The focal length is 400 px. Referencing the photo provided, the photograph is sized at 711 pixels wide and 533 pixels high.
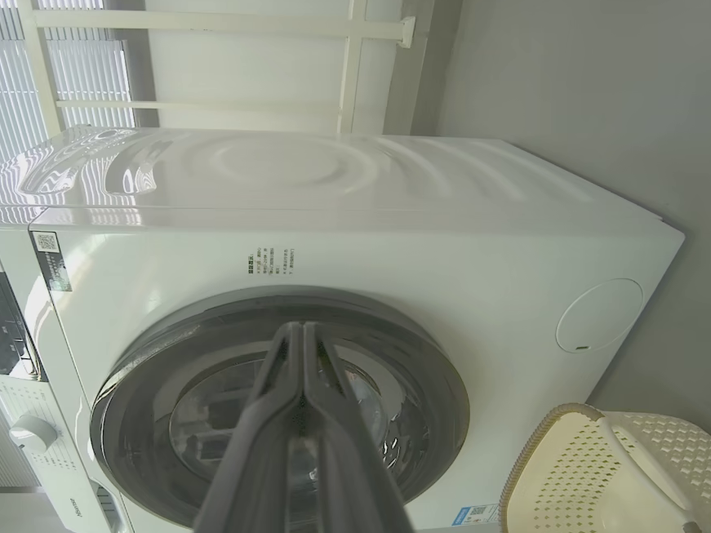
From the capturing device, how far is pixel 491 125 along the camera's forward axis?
85.9 centimetres

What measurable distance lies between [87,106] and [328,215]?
3.032ft

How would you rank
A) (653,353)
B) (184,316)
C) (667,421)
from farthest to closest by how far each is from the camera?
(653,353) > (667,421) > (184,316)

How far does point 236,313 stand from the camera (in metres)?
0.366

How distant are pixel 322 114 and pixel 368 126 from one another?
0.136 meters

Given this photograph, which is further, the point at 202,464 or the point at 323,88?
the point at 323,88

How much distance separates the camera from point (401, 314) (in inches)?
16.14

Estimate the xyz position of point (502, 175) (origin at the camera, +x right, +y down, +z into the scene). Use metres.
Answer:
(0.190, -0.120, 0.565)

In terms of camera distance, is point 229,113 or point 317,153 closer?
point 317,153

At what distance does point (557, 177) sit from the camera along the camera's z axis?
58.7cm

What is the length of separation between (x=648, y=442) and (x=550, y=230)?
208 mm

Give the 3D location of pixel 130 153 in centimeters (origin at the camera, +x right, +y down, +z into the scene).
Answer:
(-30.6, -15.6, 50.3)

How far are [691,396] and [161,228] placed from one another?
56.2 cm

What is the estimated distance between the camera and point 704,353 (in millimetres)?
455

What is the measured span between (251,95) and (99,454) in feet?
3.009

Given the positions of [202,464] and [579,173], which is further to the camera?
[579,173]

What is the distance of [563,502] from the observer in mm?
558

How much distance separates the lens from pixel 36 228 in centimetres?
32.2

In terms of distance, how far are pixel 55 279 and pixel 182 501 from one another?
35.4 centimetres

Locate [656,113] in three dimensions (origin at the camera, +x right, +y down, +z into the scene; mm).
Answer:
(345, -177, 511)

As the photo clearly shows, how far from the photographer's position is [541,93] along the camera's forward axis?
718mm

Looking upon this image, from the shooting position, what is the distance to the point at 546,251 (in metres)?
0.425

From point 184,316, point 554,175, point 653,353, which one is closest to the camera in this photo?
point 184,316
